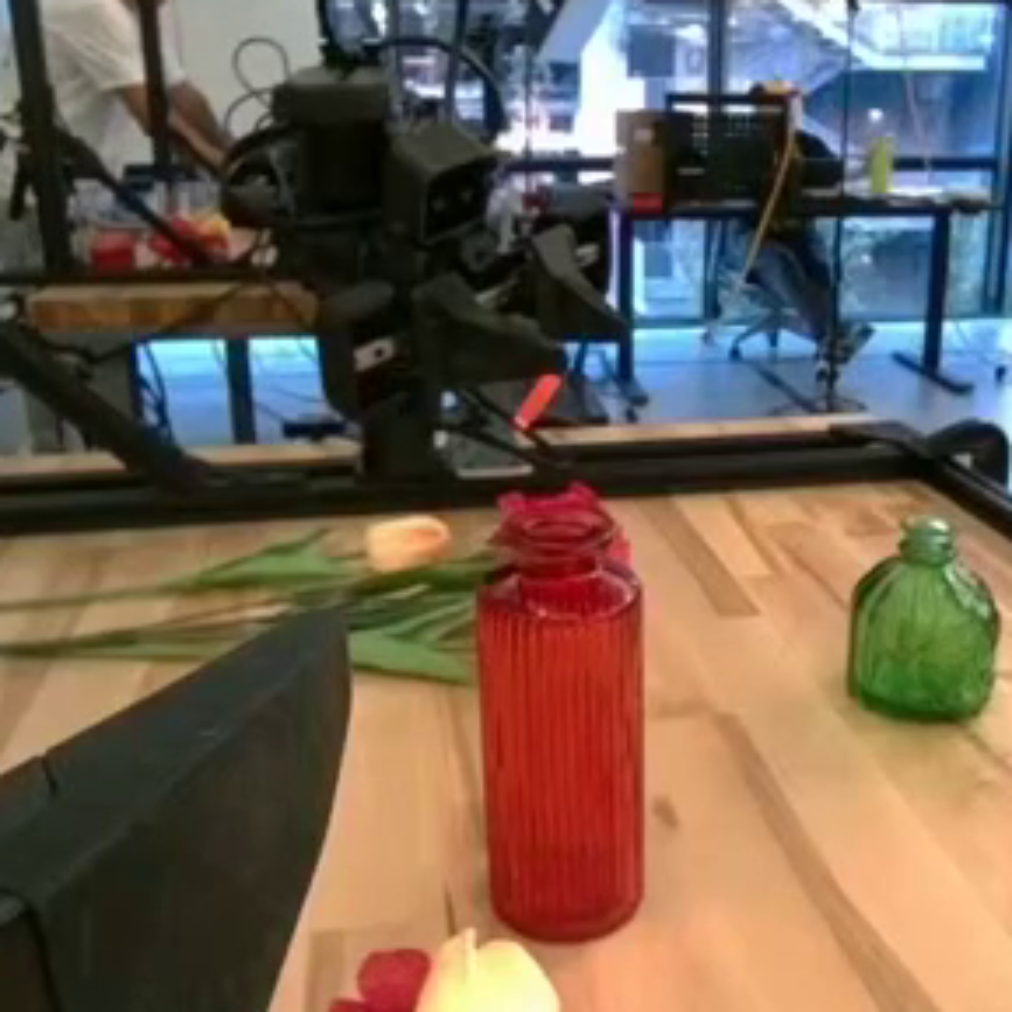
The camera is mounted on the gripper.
For a 9 cm opening, is the red vase at 558,607 narrow enough?
=> yes
wondering how long the red vase at 558,607 is
=> Physically, the red vase at 558,607 is about 13.7 cm in length.
